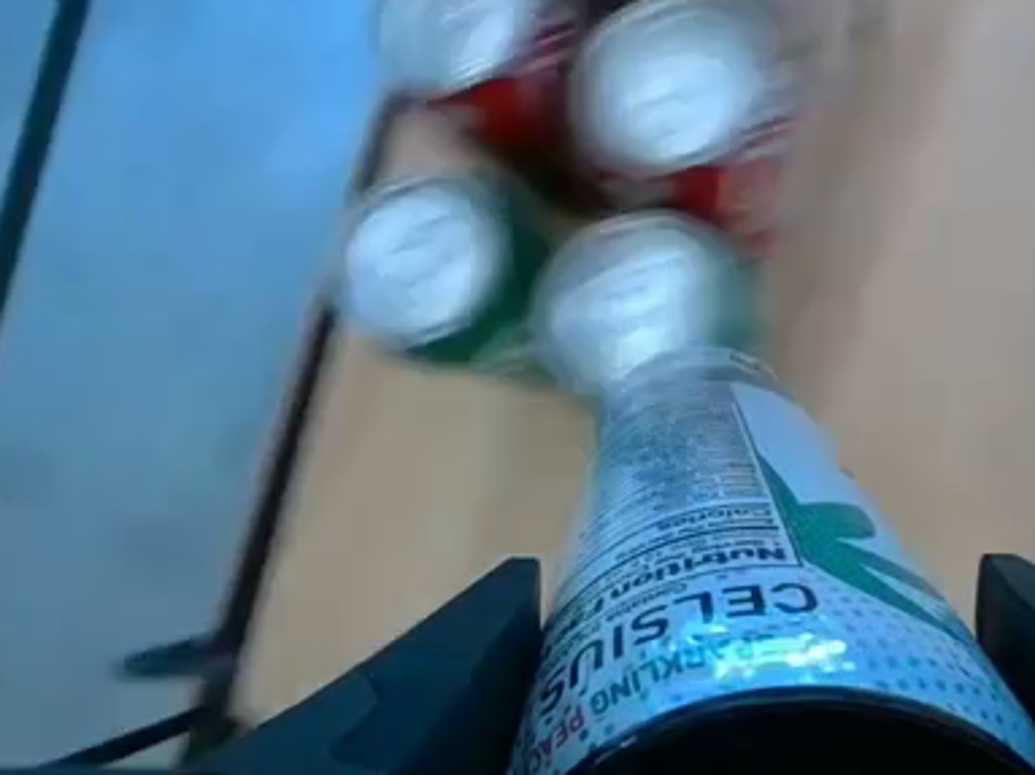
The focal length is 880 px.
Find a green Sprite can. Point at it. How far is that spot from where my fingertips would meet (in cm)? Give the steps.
Where the fingertips would meet: at (731, 597), depth ≈ 11.0 cm
Green Sprite can: at (447, 244), depth ≈ 27.5 cm
Forward = object depth - fingertip depth = 27.5 - 11.0 = 16.5 cm
Right of the fingertips ≈ -7.4 cm
Down from the fingertips ≈ -8.2 cm
Straight-line distance = √(forward² + right² + down²) = √(16.5² + (-7.4)² + (-8.2)²) = 19.9 cm
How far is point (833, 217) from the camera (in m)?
0.416
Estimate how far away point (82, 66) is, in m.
1.541
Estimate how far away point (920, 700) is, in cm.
6.7
